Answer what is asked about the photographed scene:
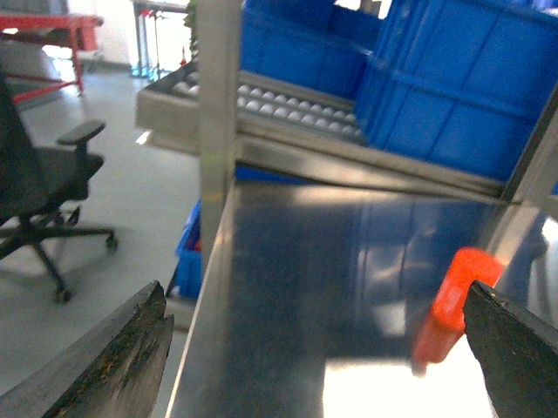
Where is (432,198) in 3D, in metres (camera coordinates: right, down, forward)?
(0.296, -0.036, 0.703)

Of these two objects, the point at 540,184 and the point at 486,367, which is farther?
the point at 540,184

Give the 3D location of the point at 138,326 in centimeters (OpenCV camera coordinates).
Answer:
(-3.4, 2.6, 8.1)

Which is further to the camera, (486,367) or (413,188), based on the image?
(413,188)

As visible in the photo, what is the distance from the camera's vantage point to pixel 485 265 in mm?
371

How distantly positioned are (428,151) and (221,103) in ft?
1.484

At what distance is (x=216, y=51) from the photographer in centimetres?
55.4

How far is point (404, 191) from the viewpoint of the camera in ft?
2.370

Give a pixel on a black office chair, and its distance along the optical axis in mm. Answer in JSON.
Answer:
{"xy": [38, 187], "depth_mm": 1207}

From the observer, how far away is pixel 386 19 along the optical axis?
76.7 cm

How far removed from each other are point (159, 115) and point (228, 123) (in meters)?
0.143

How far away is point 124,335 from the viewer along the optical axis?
7.6cm

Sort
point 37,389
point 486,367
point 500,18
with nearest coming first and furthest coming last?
point 37,389
point 486,367
point 500,18

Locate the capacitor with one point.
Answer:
[462,287]

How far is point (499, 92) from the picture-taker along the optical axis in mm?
686

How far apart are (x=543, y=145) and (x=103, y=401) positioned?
793mm

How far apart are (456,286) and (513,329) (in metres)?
0.332

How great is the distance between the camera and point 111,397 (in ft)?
0.240

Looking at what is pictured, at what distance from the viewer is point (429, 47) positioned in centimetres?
65.5
